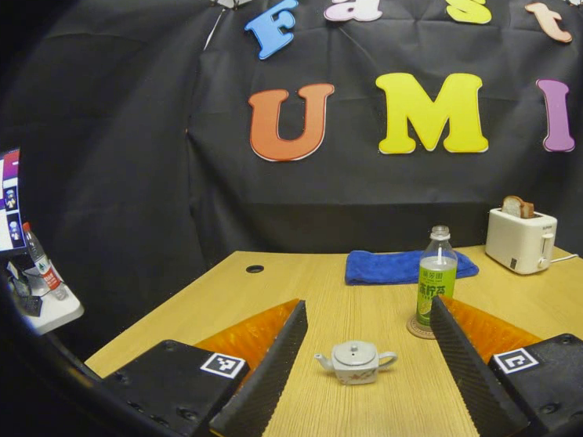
more distant: the light wooden table @ (567,297) or the point at (273,198): The point at (273,198)
the point at (350,24) depth from viewpoint: 0.603m
d(the light wooden table @ (567,297), the point at (273,198)): 0.850m
depth difference (the point at (338,108) farther than the point at (451,173)): 0.110m
closest between the toaster @ (519,240) and the point at (388,130): The toaster @ (519,240)
estimated depth of the point at (209,217): 0.895m
the toaster @ (519,240) ↔ the point at (350,24) distance: 0.927m
